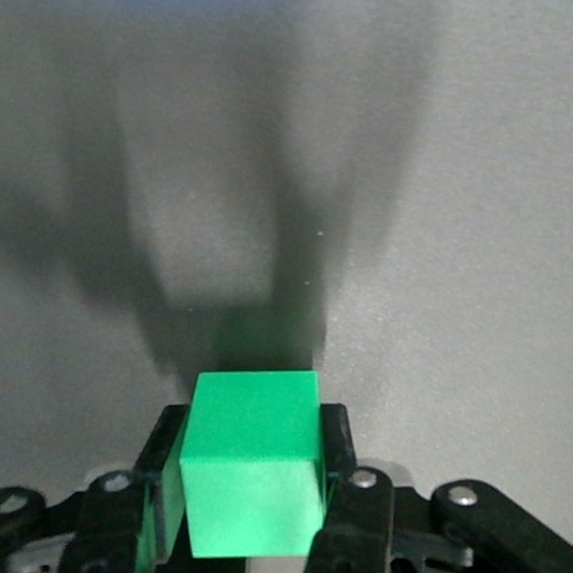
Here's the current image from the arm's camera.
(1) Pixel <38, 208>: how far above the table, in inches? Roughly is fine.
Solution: 0
